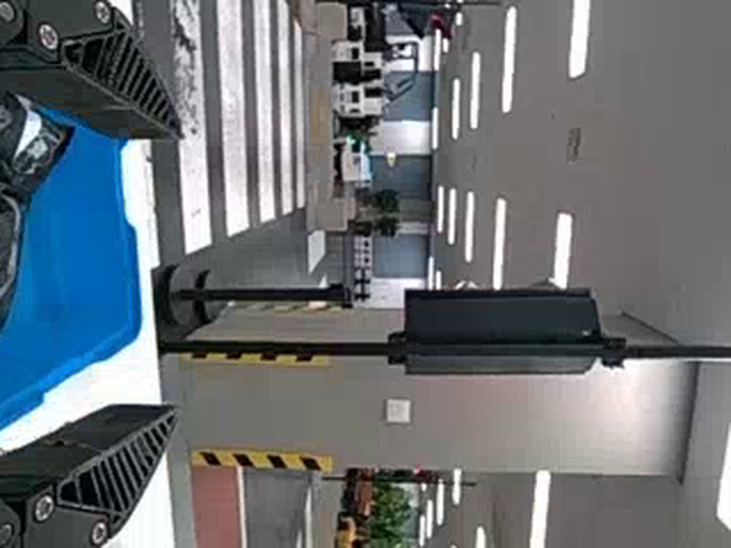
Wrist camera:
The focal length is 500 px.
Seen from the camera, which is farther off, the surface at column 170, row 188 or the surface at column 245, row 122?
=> surface at column 245, row 122
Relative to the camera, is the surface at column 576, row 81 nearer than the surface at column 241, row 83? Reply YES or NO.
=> NO
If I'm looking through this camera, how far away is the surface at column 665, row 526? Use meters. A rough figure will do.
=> 2.8
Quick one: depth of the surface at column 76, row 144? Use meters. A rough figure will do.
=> 0.5
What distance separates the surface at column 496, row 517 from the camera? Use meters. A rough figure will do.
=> 6.4
